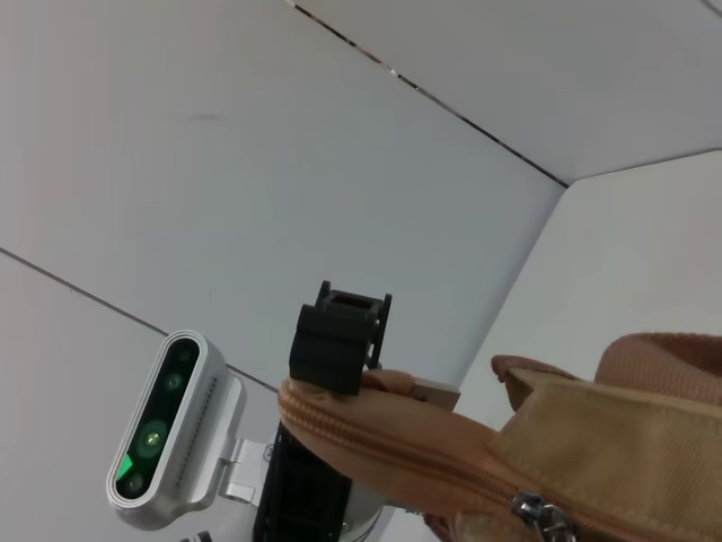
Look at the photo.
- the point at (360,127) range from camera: 32 inches
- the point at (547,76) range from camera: 26 inches
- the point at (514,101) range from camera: 30 inches
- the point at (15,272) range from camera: 29 inches
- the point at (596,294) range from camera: 26 inches
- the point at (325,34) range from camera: 32 inches
